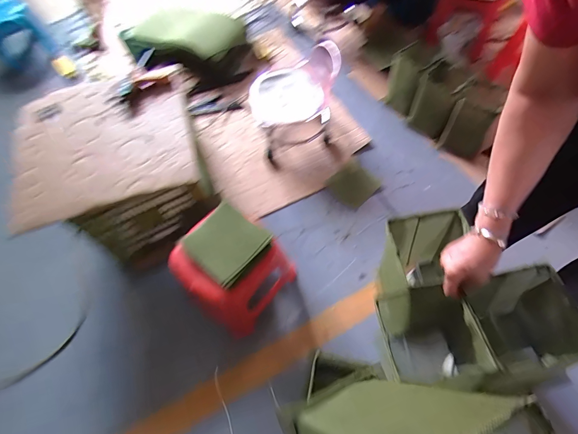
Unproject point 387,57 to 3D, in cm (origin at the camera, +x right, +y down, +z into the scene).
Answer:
(50.9, -82.4, 163.5)

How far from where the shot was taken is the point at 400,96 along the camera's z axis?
4.546 ft

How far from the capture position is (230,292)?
0.839 m

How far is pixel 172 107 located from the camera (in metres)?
1.078

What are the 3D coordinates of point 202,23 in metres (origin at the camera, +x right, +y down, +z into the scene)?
(-0.433, -0.971, 1.585)

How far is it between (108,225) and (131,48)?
3.328 feet

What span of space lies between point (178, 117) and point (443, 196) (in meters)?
1.008

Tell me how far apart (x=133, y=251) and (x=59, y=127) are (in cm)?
48.6

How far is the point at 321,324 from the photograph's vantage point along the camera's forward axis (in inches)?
42.89

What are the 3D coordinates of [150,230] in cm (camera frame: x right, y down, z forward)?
(-49.2, 4.9, 112.2)

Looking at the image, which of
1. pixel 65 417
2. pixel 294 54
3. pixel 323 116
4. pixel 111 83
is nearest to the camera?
pixel 65 417

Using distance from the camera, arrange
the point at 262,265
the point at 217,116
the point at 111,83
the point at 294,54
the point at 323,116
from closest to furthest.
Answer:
the point at 262,265, the point at 111,83, the point at 323,116, the point at 217,116, the point at 294,54

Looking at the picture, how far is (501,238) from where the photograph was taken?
47.0 centimetres

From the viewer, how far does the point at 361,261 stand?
1.131 meters

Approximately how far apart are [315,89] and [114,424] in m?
1.342

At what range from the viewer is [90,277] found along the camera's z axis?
3.459 feet

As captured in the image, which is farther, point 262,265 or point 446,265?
point 262,265

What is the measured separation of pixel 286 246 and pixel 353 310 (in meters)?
0.325

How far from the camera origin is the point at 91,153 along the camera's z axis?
984 mm

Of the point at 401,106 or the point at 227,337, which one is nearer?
the point at 227,337

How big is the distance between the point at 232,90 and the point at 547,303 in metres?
1.470

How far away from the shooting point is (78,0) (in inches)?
67.13

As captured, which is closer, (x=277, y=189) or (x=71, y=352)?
(x=71, y=352)
